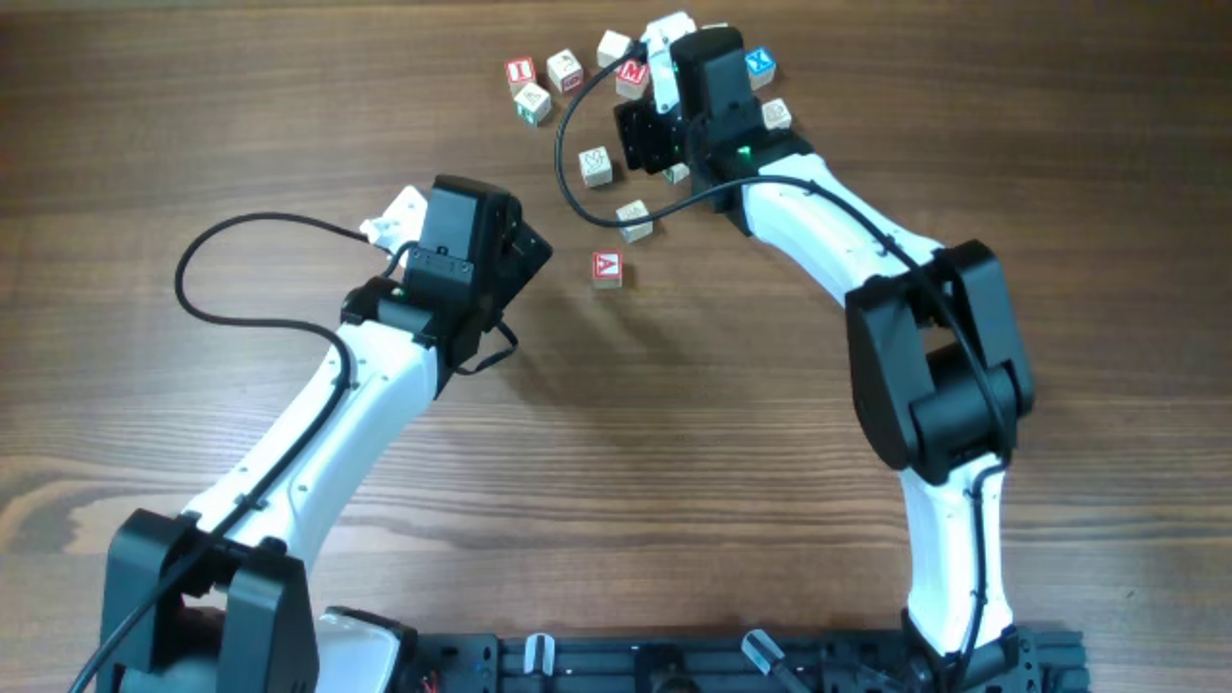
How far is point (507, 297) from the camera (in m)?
0.76
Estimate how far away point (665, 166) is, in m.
0.86
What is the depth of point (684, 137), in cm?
80.5
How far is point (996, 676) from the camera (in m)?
0.69
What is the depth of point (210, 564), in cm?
45.0
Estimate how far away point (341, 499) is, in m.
0.50
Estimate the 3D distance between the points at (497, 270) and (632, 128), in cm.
21.2
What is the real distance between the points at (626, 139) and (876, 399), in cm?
41.7
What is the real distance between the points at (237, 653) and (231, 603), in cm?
2.6
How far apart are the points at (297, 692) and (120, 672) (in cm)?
8.5
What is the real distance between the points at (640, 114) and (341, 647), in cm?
52.6
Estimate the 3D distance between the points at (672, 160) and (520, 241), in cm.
19.0
